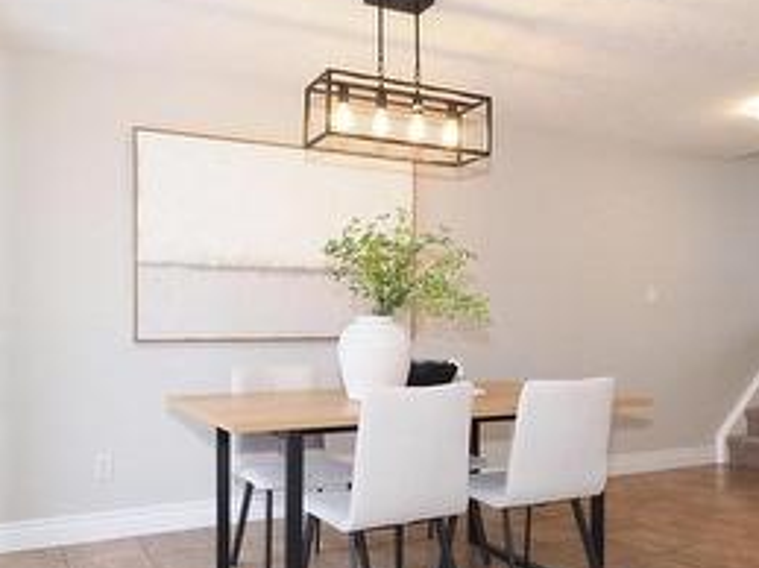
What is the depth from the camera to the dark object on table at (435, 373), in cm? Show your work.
Opposite edges: (408, 373), (458, 373)
Physical size across the line of sight ≈ 21.0 cm
Size in pixels = 458 − 408 = 50 px
Focal length ≈ 730 px
Depth = focal length × physical size ÷ size in pixels = 730 × 21.0 ÷ 50 = 306.6 cm
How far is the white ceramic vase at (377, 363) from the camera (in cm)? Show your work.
Opposite edges: (359, 315), (359, 401)
Physical size across the line of sight ≈ 33.3 cm
Size in pixels = 401 − 315 = 86 px
Depth = focal length × physical size ÷ size in pixels = 730 × 33.3 ÷ 86 = 282.7 cm
